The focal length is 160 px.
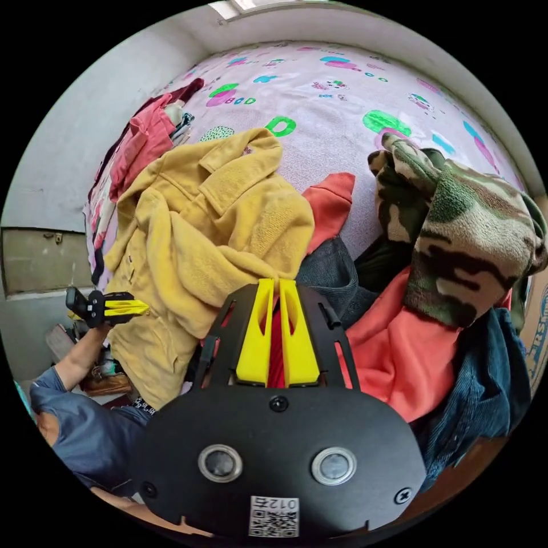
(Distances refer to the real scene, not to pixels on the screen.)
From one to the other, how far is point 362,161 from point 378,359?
0.416 m

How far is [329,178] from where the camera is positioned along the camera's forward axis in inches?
11.33

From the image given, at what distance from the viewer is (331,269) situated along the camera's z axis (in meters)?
0.228

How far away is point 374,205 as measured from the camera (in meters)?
0.292

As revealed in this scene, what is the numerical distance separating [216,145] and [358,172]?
369 mm

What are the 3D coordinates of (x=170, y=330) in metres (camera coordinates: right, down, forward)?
(-0.294, 0.151, 0.390)

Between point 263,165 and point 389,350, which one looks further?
point 263,165

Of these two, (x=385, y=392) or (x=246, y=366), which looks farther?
(x=385, y=392)

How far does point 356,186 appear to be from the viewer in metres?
0.301

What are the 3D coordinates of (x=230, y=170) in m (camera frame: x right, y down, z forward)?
(-0.087, -0.216, 0.276)

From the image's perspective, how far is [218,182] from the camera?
277mm

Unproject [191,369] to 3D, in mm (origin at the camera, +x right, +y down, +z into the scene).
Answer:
(-234, 263, 379)

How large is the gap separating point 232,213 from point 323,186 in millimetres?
190

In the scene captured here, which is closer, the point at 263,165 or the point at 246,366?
the point at 246,366

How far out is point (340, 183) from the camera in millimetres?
280

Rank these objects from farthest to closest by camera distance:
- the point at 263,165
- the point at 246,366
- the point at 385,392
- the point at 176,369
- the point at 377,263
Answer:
the point at 176,369 > the point at 263,165 > the point at 377,263 > the point at 385,392 > the point at 246,366

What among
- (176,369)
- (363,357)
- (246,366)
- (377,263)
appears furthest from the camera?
(176,369)

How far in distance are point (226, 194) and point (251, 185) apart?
0.050m

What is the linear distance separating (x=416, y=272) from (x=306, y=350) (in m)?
0.158

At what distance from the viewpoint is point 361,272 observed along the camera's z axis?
0.822 feet

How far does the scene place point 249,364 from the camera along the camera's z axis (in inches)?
2.43

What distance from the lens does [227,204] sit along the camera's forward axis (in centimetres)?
27.2

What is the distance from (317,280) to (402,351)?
14.6cm
